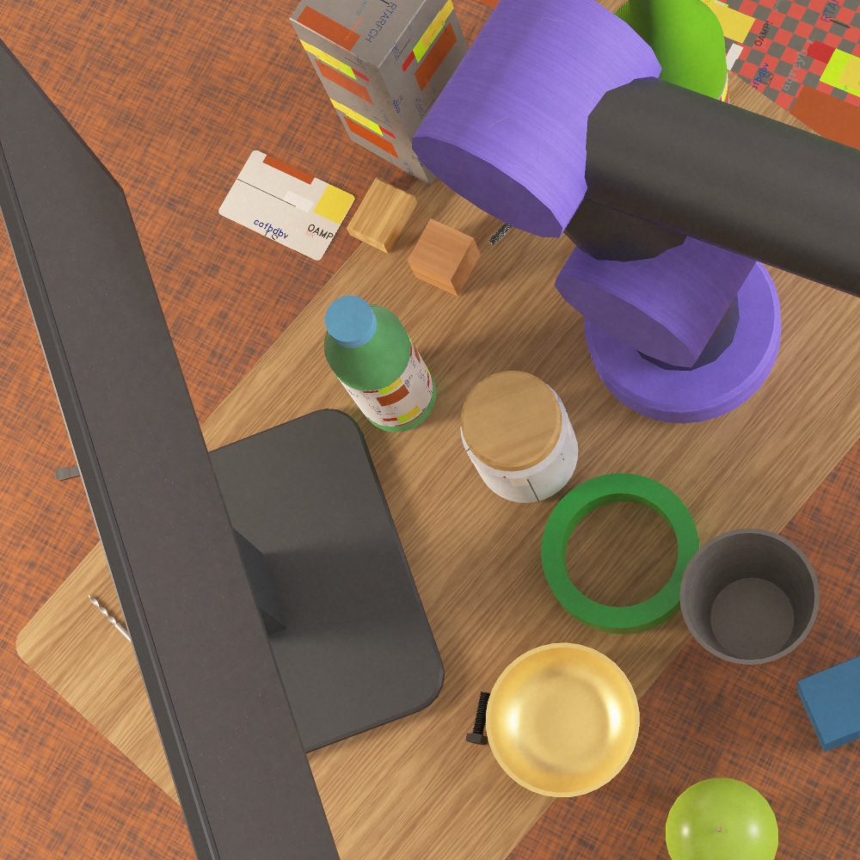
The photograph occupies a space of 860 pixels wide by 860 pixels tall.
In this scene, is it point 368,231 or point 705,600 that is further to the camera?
point 368,231

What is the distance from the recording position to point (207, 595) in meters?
1.18

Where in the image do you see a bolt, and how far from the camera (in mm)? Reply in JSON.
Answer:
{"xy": [480, 721], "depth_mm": 1419}

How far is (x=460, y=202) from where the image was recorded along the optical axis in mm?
1526

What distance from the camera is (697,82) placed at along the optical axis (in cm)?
131.3

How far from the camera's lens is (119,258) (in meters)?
1.30

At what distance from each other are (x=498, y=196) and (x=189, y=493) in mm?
243

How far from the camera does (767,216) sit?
1.18m

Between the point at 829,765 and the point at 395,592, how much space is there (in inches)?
11.97

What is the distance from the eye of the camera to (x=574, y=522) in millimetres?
1440

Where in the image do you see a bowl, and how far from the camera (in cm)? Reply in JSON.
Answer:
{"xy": [562, 720], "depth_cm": 141.5}

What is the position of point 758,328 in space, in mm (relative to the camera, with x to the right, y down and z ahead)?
(216, -67, 1430)

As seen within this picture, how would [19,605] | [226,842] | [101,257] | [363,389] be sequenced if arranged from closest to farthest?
[226,842]
[101,257]
[363,389]
[19,605]

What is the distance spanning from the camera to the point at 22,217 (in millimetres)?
1078

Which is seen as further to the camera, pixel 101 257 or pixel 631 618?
pixel 631 618

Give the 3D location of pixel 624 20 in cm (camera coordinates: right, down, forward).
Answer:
(11.6, -24.4, 129.3)

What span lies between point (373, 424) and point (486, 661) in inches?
7.20

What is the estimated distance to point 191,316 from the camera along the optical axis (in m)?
1.54

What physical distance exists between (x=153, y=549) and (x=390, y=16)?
43.0 cm
